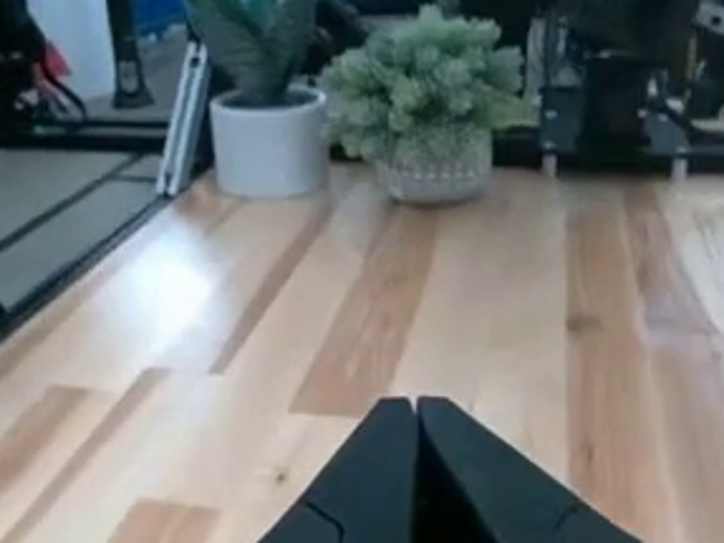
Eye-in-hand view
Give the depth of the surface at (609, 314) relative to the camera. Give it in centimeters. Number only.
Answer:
48.0
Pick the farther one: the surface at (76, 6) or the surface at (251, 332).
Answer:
surface at (76, 6)
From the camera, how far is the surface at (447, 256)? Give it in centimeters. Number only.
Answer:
56.1
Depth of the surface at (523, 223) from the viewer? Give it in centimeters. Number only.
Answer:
61.3
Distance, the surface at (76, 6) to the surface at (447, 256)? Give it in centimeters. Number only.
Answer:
301.3
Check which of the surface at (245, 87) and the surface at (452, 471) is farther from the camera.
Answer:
surface at (245, 87)
